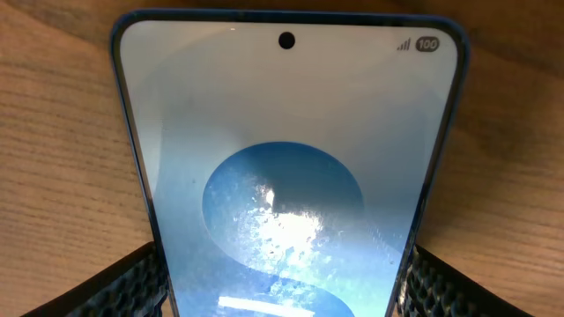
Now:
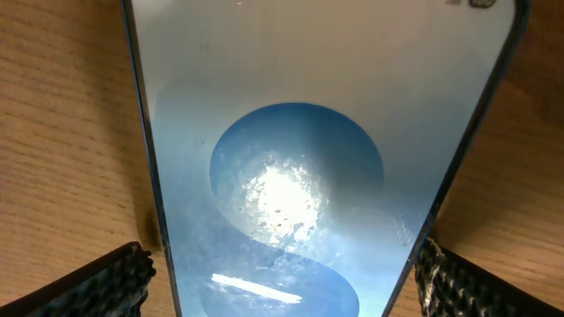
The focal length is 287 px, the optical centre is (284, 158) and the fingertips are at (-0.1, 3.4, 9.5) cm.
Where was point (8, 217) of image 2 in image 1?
[21, 273]
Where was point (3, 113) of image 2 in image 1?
[16, 183]
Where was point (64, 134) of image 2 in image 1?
[69, 197]
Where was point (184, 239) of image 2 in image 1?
[183, 271]
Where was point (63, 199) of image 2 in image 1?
[69, 253]
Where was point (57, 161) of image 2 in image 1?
[63, 220]
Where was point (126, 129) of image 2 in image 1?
[123, 188]
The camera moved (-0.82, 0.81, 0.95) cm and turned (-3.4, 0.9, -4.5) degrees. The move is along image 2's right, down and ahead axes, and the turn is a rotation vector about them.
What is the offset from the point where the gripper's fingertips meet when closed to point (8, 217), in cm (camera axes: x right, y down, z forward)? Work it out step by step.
In image 1: (21, 273)
Lens distortion: small
Without the rotation = (21, 273) rotated by (3.4, -0.9, 4.5) degrees = (10, 234)
Shift in y = 234 - 217 = 17 px
Pixels from centre = 234 - 158 = 76 px
Depth = (focal length * move down - pixels from centre * move ahead) / shift = (287 * 0.81 - 76 * 0.95) / 17 = (232.47 - 72.2) / 17 = 160.27 / 17 = 9.4 cm
Right of the camera ≈ -9.2 cm
Down from the camera ≈ 2.0 cm
From the fingertips = (right, down, depth) - fingertips = (-9.2, 2.0, 9.4) - (-0.1, 3.4, 9.5) = (-9.1, -1.4, -0.1) cm
Between the fingers? no
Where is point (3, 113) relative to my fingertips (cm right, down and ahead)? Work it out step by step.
In image 1: (16, 183)
Lens distortion: small
Without the rotation = (16, 183) rotated by (3.4, -0.9, 4.5) degrees = (7, 145)
Shift in y = 145 - 113 = 32 px
Pixels from centre = 145 - 158 = -13 px
Depth = (focal length * move down - pixels from centre * move ahead) / shift = (287 * 0.81 - (-13) * 0.95) / 32 = (232.47 - (-12.35)) / 32 = 244.82 / 32 = 7.7 cm
Right of the camera = (x - centre x) * depth / focal length = (3 - 284) * 7.7 / 287 = -7.5 cm
Down from the camera = (y - centre y) * depth / focal length = (113 - 158) * 7.7 / 287 = -1.2 cm
From the fingertips = (right, down, depth) - fingertips = (-7.5, -1.2, 7.7) - (-0.1, 3.4, 9.5) = (-7.4, -4.6, -1.8) cm
Between the fingers? no
